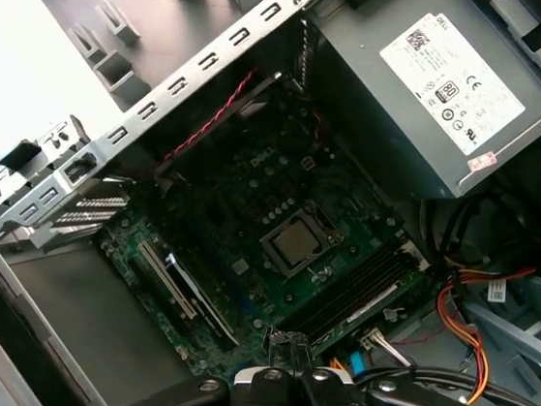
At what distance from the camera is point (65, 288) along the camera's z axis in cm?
30.0

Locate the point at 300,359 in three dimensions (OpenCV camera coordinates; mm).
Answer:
(11, 59, 145)

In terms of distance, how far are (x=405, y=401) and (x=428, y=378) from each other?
233 millimetres

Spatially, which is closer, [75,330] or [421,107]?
[421,107]

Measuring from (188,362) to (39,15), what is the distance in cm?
39.7

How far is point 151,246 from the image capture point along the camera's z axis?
367 mm

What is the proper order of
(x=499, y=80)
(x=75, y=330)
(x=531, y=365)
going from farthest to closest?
(x=531, y=365)
(x=75, y=330)
(x=499, y=80)

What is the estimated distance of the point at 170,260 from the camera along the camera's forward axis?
30.2 cm

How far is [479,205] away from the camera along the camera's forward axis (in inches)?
14.27

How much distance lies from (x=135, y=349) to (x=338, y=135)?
10.37 inches

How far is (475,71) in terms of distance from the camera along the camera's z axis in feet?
0.71

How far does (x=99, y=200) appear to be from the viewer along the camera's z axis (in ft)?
1.00

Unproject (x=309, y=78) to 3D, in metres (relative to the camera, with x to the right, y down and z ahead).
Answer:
(0.033, -0.104, 0.320)

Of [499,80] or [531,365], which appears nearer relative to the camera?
[499,80]

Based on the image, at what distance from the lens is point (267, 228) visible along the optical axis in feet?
1.20

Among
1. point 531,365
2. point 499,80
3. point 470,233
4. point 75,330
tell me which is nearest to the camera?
point 499,80

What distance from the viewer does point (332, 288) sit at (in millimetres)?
358

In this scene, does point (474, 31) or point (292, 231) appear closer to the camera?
point (474, 31)

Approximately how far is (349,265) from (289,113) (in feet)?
0.50

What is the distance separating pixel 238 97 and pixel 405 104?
0.10 metres

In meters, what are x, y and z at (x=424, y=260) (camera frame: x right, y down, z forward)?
(0.137, 0.051, 0.343)

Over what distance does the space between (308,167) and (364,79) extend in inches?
5.72

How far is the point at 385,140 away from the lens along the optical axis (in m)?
0.26
